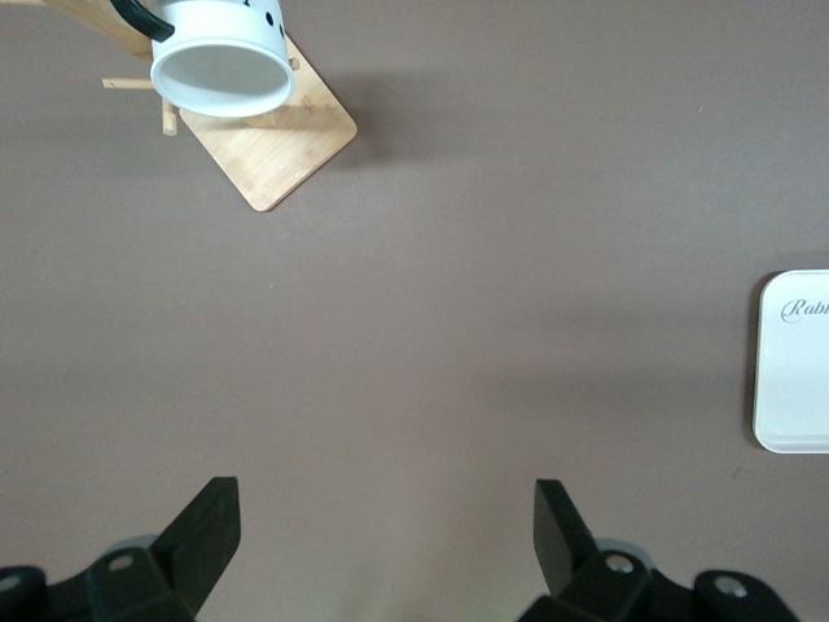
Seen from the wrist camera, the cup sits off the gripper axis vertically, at 220 mm up.
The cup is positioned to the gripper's left.
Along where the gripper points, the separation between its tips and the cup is 179 mm.
